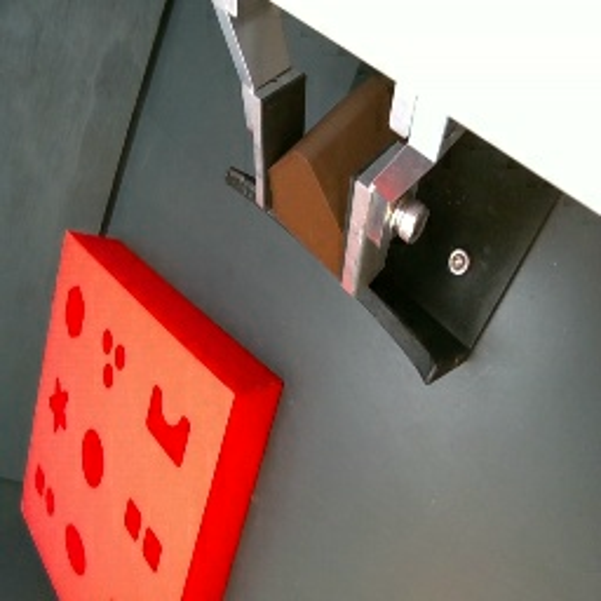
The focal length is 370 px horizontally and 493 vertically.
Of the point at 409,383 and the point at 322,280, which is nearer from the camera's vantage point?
the point at 409,383

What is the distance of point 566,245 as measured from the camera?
0.165 meters

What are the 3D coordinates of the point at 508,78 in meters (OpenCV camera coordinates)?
(0.036, -0.029, 0.062)

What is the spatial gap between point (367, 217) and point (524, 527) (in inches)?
5.67

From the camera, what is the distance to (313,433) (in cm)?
23.8

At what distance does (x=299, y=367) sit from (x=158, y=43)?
264mm

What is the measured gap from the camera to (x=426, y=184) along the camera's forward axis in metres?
0.194

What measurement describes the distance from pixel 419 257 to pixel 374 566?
0.137 m

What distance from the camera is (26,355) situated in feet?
1.345

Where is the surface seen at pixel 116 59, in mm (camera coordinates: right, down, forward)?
(-161, -165, 330)

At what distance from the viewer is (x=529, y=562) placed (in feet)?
0.560

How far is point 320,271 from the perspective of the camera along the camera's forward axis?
237 mm

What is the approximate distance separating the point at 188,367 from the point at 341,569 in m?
0.134

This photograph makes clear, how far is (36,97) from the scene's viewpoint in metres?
0.331

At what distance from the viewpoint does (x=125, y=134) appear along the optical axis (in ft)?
1.153

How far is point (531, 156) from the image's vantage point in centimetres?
6.5

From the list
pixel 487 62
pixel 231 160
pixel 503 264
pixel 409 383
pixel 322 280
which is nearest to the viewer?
pixel 487 62

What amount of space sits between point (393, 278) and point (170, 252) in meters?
0.204

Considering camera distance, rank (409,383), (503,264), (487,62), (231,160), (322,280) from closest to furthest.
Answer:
(487,62) < (503,264) < (409,383) < (322,280) < (231,160)

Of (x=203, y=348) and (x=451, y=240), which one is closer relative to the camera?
(x=451, y=240)

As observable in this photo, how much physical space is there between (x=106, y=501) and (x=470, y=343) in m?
0.274

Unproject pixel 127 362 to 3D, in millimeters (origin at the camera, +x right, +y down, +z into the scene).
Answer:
(-123, 33, 271)

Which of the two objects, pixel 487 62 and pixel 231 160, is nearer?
pixel 487 62
